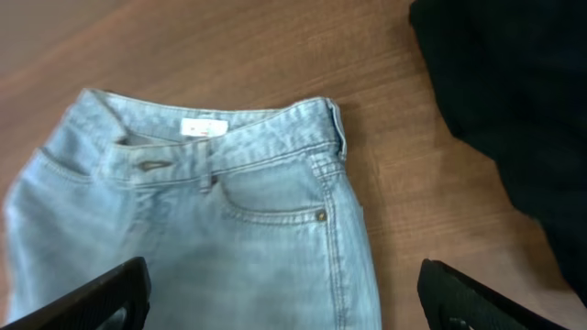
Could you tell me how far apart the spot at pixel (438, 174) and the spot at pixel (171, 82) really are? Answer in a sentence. The distance separating the spot at pixel (438, 174) and the spot at pixel (171, 82) is roughly 28.8 cm.
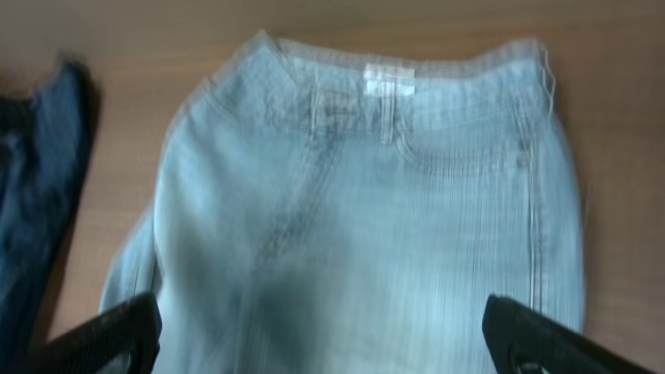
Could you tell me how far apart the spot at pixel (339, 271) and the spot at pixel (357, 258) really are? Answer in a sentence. The distance separating the spot at pixel (339, 271) and the spot at pixel (357, 258) is roughly 2.1 cm.
